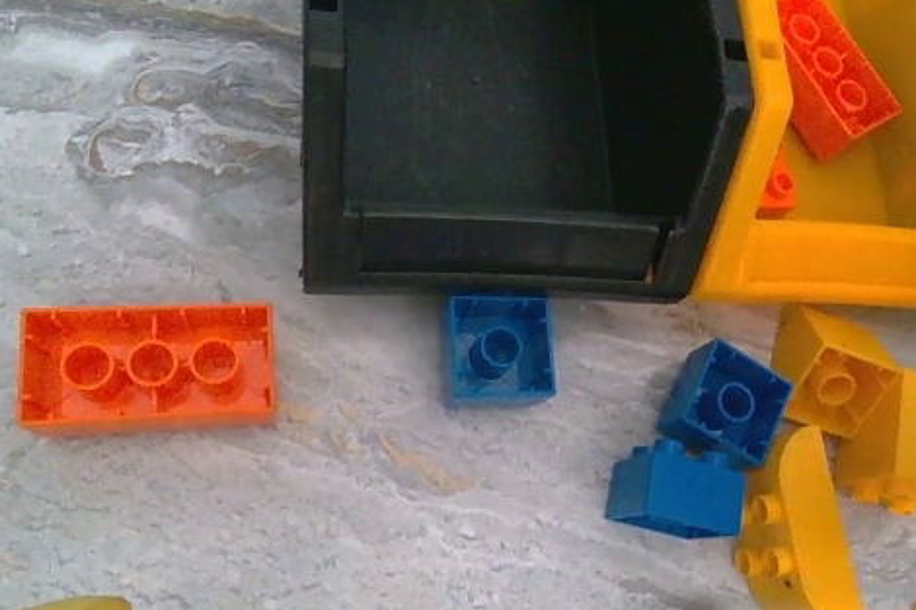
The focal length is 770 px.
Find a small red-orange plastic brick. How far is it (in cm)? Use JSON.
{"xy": [102, 371], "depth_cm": 20.8}
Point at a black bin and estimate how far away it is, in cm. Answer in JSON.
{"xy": [531, 98], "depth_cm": 28.1}
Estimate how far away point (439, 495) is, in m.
0.24
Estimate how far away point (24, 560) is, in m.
0.20
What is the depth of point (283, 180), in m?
0.25
